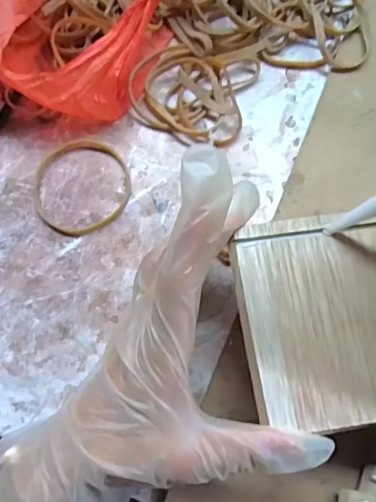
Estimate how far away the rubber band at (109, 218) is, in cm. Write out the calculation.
Opposite edges: (33, 188), (131, 188)
Actual span ≈ 6.7 cm
Apparent span = 131 − 33 = 98 px
Focal length ≈ 470 px
Depth = focal length × actual span ÷ apparent span = 470 × 6.7 ÷ 98 = 32.1 cm
